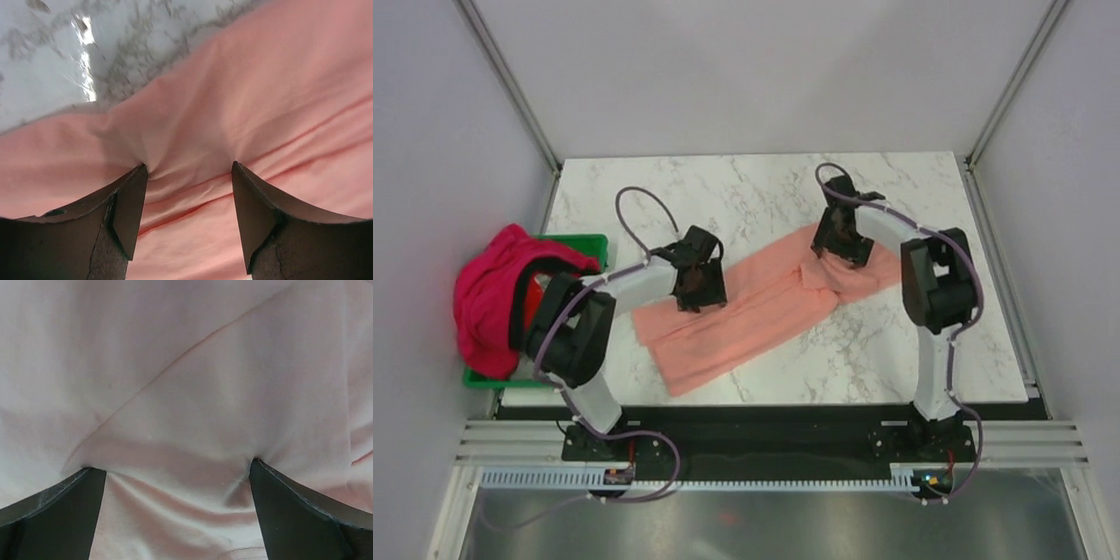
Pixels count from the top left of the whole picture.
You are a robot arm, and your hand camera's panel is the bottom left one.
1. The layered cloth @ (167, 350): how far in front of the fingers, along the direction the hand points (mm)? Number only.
20
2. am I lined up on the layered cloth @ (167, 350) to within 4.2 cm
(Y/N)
N
